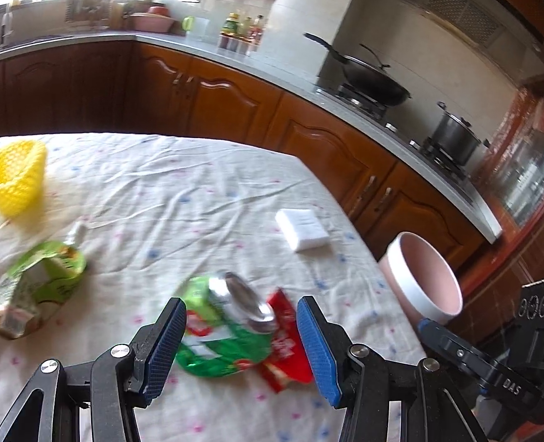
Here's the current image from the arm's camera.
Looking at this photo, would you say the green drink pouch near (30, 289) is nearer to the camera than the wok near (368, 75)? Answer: Yes
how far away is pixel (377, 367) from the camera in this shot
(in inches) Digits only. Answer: 2.7
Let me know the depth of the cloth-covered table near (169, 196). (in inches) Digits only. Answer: 12.4
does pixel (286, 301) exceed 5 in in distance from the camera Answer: Yes
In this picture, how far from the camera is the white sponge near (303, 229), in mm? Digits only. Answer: 343
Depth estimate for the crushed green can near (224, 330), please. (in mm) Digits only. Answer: 162
